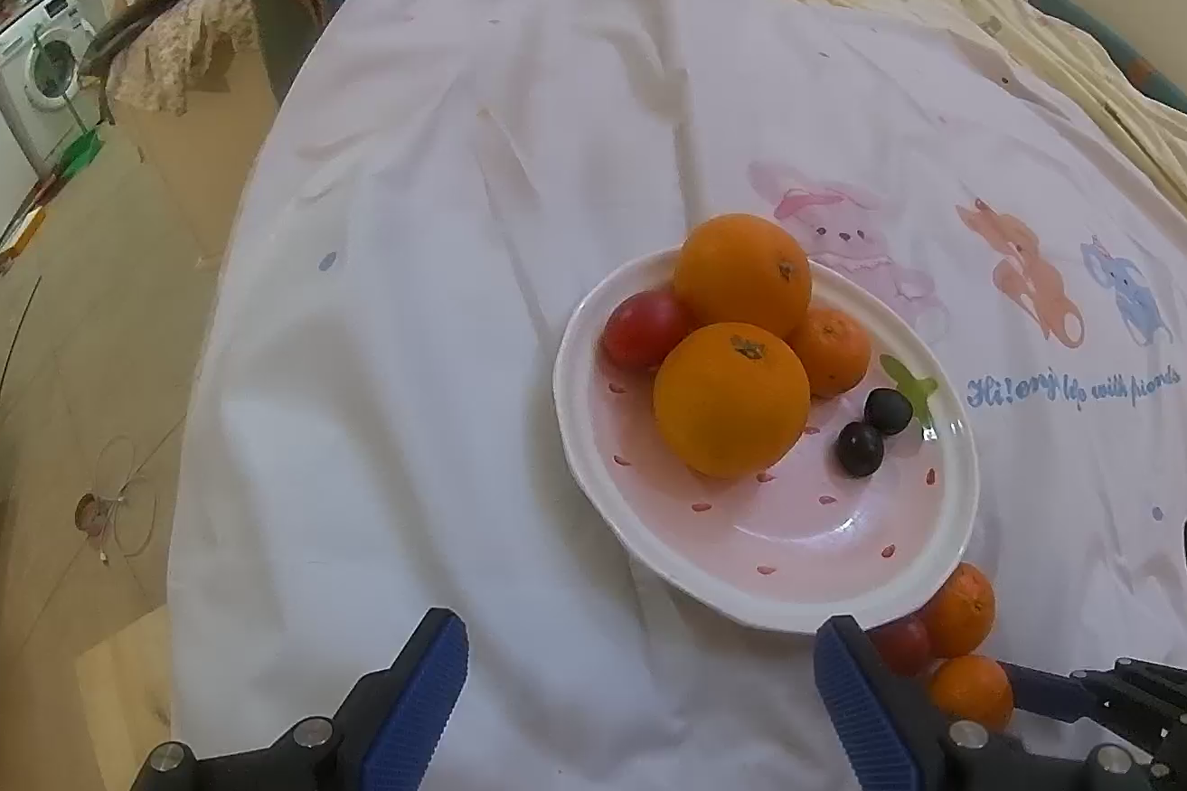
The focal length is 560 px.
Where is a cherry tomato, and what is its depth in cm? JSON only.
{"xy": [647, 325], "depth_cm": 22.2}
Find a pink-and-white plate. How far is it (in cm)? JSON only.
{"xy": [788, 545], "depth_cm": 22.3}
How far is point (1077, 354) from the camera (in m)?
0.299
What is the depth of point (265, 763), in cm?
6.2
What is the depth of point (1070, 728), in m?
0.189
